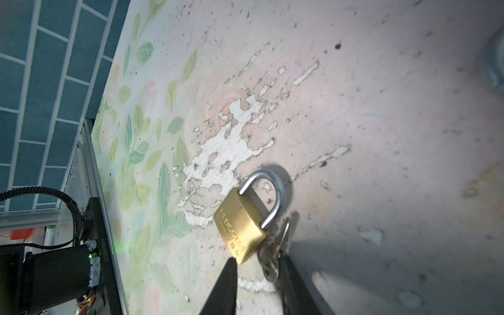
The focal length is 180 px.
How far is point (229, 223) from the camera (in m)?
0.11
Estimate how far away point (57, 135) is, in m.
0.39
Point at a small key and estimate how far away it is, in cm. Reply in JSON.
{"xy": [268, 253], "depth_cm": 10.0}
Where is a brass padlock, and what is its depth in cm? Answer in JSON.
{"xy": [242, 226], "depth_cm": 10.4}
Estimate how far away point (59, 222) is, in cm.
47.5
